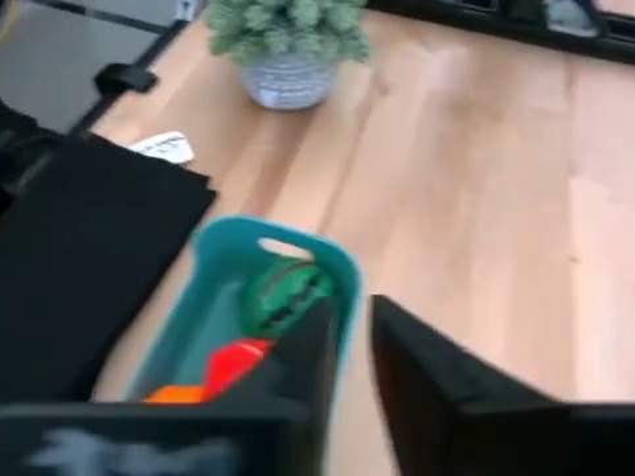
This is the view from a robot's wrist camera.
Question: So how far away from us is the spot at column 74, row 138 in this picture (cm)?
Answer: 32.3 cm

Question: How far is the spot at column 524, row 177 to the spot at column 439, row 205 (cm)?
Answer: 8.5 cm

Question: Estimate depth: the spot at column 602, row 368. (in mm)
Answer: 279 mm

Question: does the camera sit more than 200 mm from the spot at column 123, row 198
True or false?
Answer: true

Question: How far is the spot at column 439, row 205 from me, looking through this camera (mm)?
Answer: 347 mm

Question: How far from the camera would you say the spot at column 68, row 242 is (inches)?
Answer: 11.2 in

